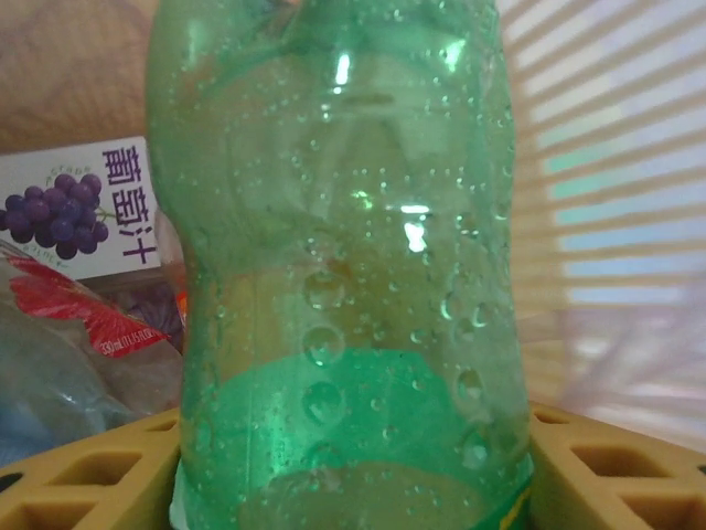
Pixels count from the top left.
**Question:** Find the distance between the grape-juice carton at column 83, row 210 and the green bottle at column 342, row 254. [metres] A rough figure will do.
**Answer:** 0.15 m

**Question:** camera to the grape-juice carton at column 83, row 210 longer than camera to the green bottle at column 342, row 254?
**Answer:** Yes

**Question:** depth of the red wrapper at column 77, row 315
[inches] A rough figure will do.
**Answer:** 5 in

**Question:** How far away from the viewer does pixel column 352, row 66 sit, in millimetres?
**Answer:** 66 mm

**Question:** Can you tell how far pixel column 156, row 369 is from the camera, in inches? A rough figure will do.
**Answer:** 5 in

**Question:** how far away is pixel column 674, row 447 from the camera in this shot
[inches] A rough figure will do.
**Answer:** 3 in

